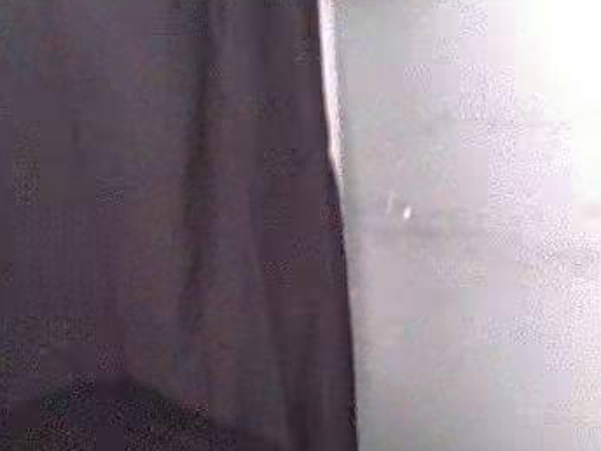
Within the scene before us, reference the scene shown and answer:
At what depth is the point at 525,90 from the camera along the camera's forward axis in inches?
29.75

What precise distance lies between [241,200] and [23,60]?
31.1 centimetres

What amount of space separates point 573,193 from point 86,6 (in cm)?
56.3

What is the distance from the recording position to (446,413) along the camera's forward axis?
0.90 metres

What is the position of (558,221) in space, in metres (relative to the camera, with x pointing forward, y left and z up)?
(0.757, -0.270, 0.003)

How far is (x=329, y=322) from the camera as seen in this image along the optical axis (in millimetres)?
931

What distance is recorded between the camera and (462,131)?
2.662 ft

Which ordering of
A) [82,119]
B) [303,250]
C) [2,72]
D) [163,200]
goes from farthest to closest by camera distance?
[303,250] > [163,200] > [82,119] > [2,72]

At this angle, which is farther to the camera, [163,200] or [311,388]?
[311,388]

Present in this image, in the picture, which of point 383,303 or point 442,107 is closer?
point 442,107

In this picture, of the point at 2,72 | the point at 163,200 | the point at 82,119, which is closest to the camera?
the point at 2,72

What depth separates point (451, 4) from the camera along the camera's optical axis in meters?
0.79

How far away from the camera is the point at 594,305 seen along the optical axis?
2.454 ft

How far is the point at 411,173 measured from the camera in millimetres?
866

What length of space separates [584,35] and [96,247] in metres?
0.58

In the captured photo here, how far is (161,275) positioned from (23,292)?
0.17 metres

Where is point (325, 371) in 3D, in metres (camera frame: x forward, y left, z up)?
(0.944, -0.034, -0.202)

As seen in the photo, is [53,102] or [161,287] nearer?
[53,102]

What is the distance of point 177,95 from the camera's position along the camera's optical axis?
0.84 m

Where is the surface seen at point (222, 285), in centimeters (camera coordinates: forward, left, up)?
(91.4, 10.5, -8.1)

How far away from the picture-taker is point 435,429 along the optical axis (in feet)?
3.00

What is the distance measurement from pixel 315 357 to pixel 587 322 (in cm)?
34.9

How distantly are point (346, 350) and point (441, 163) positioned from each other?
28.8cm
